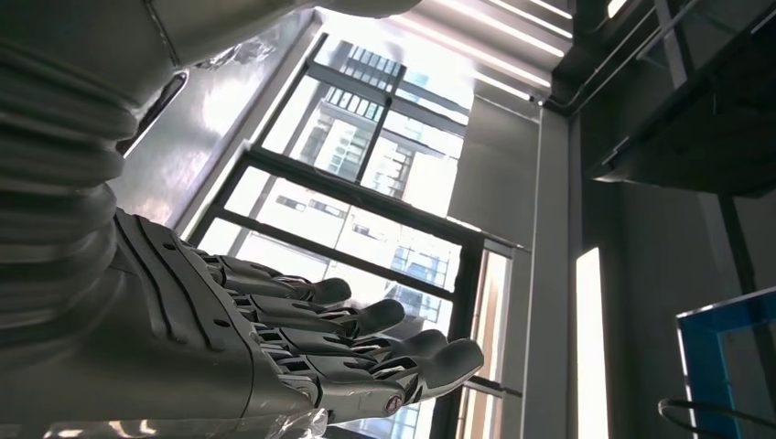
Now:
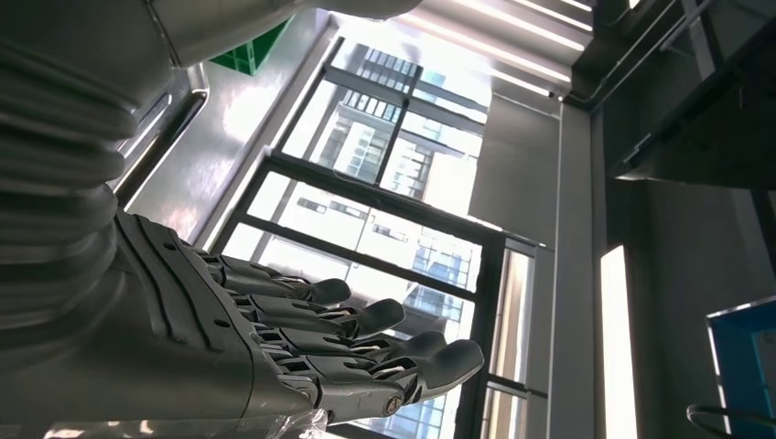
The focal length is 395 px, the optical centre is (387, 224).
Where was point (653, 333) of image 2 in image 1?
[625, 334]
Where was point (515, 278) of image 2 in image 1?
[493, 279]
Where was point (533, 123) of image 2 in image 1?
[513, 126]
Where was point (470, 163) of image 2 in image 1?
[451, 164]
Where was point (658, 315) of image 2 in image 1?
[629, 316]
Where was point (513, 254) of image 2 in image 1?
[491, 255]
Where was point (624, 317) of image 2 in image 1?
[598, 318]
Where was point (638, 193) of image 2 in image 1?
[612, 197]
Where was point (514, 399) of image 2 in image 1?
[489, 398]
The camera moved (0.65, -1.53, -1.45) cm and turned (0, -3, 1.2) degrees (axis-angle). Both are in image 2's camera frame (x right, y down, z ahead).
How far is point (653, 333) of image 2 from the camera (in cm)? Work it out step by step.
Match in image 1: (625, 334)
Lens distortion: small
Corrected for the turn = (625, 334) rotated by (0, 3, -1.2) degrees = (657, 332)
Shift in x = 657 - 653 = 4 px, too small to triangulate
Estimated depth ≈ 345.5 cm
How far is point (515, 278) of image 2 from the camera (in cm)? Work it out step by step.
Match in image 1: (493, 279)
Lens distortion: small
Corrected for the turn = (493, 279) rotated by (0, 3, -1.2) degrees = (517, 277)
Shift in x = 517 - 515 = 2 px, too small to triangulate
Estimated depth ≈ 402.9 cm
